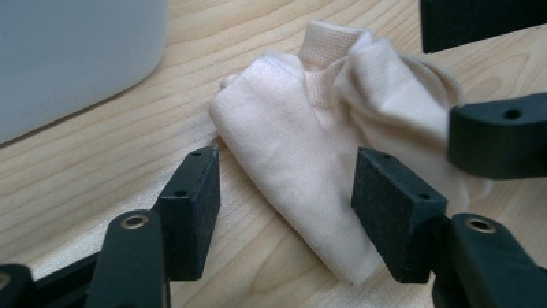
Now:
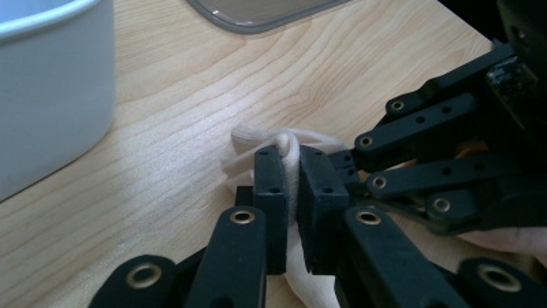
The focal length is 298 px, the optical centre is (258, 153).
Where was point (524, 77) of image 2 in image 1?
moved
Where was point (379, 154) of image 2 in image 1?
moved
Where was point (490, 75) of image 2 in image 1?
moved
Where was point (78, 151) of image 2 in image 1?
[126, 80]
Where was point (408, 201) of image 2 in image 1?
moved
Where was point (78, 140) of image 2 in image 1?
[125, 64]
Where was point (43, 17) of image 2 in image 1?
out of view
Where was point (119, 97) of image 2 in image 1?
[172, 38]
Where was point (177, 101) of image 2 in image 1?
[232, 45]
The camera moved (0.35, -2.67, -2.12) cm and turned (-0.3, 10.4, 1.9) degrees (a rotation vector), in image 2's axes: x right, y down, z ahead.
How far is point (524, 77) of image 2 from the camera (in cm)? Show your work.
In image 1: it moved, so can't triangulate
Depth ≈ 11.3 cm
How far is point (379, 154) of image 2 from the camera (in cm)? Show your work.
In image 1: it moved, so can't triangulate
Depth ≈ 13.5 cm
